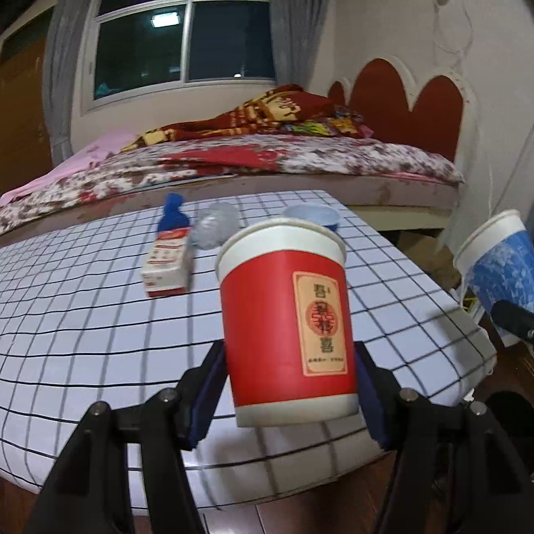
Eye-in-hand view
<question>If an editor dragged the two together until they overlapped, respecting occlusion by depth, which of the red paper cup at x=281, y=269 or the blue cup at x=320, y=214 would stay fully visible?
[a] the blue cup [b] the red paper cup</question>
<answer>b</answer>
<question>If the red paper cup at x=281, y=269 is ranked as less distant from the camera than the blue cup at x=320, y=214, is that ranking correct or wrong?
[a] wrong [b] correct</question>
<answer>b</answer>
